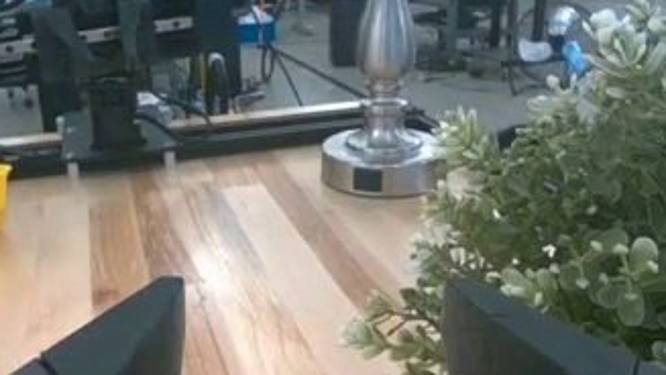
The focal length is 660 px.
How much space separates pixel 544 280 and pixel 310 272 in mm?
340

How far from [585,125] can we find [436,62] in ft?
14.214

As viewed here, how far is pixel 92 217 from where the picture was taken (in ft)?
1.954

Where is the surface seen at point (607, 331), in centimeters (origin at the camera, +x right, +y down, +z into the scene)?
(6.4, 3.4, 16.4)

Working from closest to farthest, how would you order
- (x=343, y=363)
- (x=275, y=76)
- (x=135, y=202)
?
(x=343, y=363) → (x=135, y=202) → (x=275, y=76)

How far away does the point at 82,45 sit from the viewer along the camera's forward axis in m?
0.519

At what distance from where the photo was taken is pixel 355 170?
64.1 cm

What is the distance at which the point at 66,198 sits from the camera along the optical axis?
2.096 ft

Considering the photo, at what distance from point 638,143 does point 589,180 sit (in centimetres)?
1.6

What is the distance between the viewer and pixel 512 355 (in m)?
0.087

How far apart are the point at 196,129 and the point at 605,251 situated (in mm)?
688

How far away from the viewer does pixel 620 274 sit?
0.167 m

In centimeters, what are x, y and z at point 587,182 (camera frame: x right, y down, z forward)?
(6.7, -0.1, 18.6)

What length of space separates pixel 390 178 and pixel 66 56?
309 millimetres

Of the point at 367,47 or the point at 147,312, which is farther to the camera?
the point at 367,47

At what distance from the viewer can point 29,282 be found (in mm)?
479

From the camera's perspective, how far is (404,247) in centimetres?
54.1

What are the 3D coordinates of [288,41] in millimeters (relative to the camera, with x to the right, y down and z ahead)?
(-320, -998, 4542)

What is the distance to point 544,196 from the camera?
7.67 inches

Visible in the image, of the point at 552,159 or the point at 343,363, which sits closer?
the point at 552,159

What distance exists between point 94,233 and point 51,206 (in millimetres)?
86

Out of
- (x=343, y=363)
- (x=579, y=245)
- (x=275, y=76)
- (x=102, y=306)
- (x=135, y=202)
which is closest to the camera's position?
(x=579, y=245)

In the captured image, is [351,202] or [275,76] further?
[275,76]
